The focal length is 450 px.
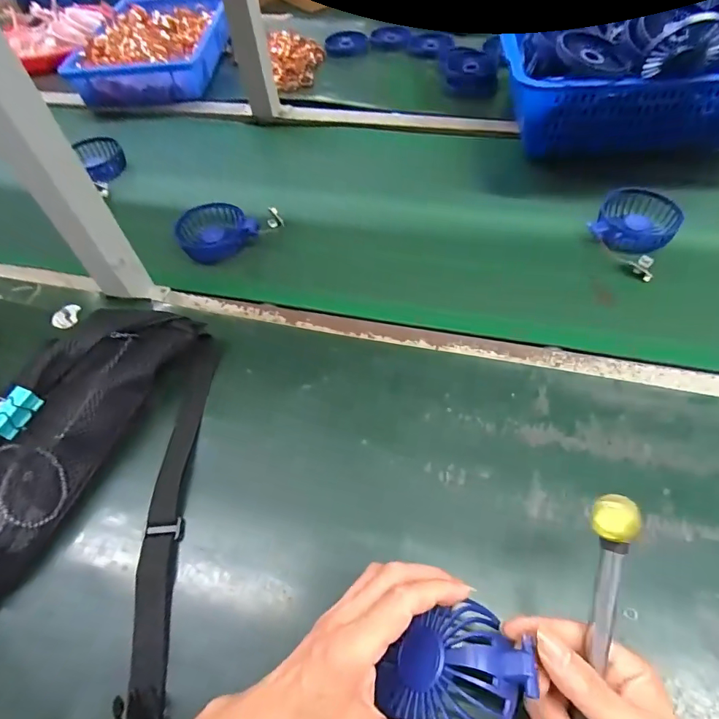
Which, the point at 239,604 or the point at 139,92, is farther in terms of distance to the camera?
the point at 139,92

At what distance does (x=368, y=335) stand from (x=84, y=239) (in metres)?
0.296

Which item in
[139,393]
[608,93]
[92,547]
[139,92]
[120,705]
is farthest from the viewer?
[139,92]

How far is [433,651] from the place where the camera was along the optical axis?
25.0 cm

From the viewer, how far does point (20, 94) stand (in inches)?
14.38

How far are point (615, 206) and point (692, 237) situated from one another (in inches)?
10.52

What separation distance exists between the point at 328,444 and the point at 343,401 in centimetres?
4.8

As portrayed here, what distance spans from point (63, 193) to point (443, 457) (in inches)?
16.35

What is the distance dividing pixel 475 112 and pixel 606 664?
80.2 centimetres

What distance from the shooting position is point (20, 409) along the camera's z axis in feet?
1.226

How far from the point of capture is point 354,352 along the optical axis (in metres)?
0.468

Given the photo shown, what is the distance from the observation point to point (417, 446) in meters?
0.405

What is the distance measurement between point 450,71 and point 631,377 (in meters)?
0.640

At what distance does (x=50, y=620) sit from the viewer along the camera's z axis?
0.346m

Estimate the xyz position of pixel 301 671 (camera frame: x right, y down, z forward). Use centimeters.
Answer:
(-3.1, 16.9, 23.2)

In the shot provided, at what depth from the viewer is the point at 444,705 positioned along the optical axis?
232mm

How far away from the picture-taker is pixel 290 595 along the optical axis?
1.129ft

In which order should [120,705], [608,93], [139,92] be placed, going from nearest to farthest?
[120,705], [608,93], [139,92]

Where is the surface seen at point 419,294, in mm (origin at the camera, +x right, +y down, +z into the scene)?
(109, -115, 823)

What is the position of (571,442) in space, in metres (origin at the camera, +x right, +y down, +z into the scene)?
(0.189, 0.075, 0.394)

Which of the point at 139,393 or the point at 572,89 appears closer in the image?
the point at 139,393

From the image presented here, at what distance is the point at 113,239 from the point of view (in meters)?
0.474

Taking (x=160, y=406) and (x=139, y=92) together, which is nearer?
(x=160, y=406)
